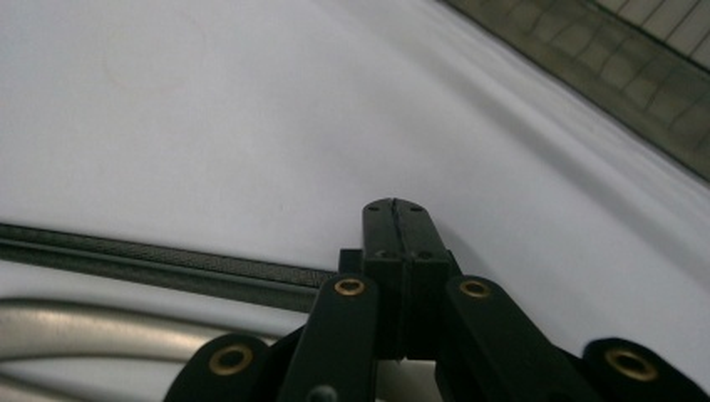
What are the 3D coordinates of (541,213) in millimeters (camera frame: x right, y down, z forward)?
(59, 4, 114)

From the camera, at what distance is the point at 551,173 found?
0.118 m

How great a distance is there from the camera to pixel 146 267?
0.113m

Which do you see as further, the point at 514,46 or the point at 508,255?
the point at 514,46

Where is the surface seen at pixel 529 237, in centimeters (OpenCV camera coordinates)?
(5.4, 1.1, 11.2)

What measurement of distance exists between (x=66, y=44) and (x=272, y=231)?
0.377 ft

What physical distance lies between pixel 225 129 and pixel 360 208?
0.182 ft

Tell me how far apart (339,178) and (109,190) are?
77mm

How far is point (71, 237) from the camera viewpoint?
0.117m

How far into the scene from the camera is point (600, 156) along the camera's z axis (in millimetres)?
120

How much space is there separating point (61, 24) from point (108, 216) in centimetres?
8.8

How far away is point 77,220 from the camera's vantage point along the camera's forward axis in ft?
0.388

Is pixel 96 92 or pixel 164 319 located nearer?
pixel 164 319

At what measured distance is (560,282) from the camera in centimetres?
10.7

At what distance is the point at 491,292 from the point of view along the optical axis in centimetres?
6.4

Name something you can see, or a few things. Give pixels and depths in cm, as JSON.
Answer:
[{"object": "chopsticks", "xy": [168, 267], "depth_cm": 11.3}]

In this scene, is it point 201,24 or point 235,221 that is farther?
point 201,24

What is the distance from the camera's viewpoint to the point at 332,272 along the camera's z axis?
0.102 metres
